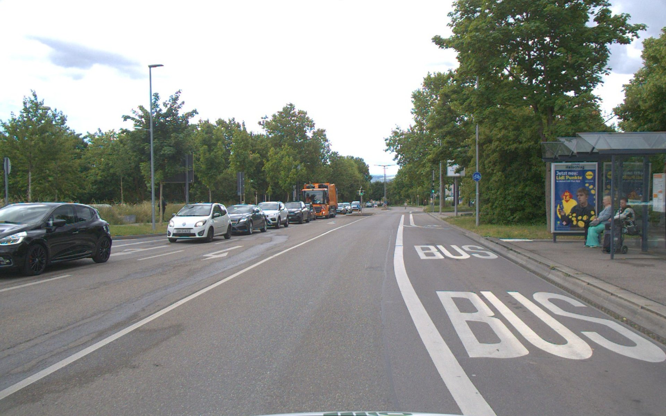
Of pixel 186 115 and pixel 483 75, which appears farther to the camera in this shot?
pixel 186 115

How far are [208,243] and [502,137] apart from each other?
1449 cm

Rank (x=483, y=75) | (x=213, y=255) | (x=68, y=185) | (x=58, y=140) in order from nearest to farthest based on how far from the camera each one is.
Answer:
(x=213, y=255) < (x=483, y=75) < (x=58, y=140) < (x=68, y=185)

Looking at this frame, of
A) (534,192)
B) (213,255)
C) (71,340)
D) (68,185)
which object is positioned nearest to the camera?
(71,340)

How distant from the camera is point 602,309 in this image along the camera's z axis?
779 centimetres

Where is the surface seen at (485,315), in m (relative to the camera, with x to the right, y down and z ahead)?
(1.94, 1.40, 7.41)

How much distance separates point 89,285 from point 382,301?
5065 mm

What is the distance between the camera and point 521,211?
25.3 m

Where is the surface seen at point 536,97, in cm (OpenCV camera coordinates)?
(714, -367, 2023)

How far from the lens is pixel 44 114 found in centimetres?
3009

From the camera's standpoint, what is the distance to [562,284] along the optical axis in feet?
33.1

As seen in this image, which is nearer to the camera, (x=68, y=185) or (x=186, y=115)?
(x=186, y=115)

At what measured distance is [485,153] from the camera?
85.5 ft

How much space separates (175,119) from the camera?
30.8 m

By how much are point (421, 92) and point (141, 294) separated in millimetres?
68257

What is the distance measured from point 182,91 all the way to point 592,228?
73.4 ft

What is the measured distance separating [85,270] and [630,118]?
23.3 metres

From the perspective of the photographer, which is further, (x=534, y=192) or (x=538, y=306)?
(x=534, y=192)

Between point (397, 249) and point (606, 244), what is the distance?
5.69 metres

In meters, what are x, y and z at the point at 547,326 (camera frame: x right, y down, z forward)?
(2.53, 1.41, 6.79)

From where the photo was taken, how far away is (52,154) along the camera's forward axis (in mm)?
30042

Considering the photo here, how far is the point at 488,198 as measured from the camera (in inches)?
1089

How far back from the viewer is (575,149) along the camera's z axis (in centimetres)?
1386
